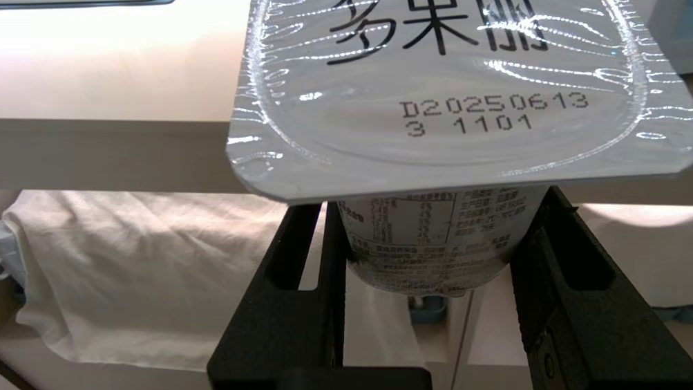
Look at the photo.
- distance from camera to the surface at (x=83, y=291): 83 centimetres.
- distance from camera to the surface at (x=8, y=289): 88 centimetres.
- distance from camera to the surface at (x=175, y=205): 80 centimetres.
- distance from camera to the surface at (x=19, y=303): 89 centimetres.
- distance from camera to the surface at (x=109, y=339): 84 centimetres.
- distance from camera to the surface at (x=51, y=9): 67 centimetres.
